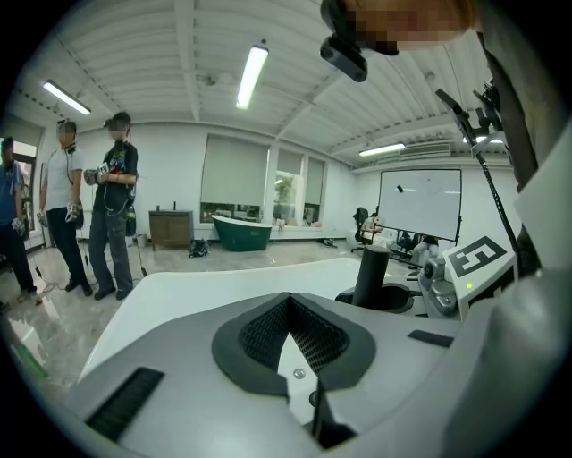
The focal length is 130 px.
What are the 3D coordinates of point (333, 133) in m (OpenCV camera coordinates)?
(1.100, -2.265, 2.802)

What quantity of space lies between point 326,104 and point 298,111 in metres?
0.533

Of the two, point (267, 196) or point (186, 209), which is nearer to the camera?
point (186, 209)

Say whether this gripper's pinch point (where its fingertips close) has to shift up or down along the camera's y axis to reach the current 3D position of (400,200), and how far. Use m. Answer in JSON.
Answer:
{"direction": "up", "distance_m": 0.434}

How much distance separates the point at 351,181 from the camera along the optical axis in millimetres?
4423

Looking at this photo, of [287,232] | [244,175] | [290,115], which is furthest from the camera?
[287,232]

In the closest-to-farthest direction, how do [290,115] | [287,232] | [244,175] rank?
1. [290,115]
2. [244,175]
3. [287,232]

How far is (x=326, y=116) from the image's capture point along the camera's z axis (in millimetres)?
2191

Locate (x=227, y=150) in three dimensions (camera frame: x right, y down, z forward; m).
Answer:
(-1.414, -1.781, 2.747)

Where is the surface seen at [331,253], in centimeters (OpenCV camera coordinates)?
(101.8, 62.9, 309.9)

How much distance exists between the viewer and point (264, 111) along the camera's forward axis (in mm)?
2186

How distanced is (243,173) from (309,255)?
2.458 metres

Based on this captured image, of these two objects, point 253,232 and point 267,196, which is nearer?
point 253,232

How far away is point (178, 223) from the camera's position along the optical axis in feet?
6.646

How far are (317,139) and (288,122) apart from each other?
1.174m

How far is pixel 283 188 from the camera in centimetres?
356.7

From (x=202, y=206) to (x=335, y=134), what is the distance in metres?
3.569

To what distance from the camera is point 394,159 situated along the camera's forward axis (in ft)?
9.898

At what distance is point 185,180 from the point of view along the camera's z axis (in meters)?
2.412

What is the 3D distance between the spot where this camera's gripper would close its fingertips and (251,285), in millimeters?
667

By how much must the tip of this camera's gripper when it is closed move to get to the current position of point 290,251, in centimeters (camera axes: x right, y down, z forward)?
(3.0, 49.1, 284.1)

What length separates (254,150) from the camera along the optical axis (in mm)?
3030

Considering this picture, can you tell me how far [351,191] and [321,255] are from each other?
2913 mm

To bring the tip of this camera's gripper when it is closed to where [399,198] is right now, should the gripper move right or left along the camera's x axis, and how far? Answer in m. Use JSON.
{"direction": "right", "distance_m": 1.607}

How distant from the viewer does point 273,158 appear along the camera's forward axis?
10.537ft

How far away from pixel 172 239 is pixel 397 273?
4224 mm

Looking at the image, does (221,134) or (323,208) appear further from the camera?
(323,208)
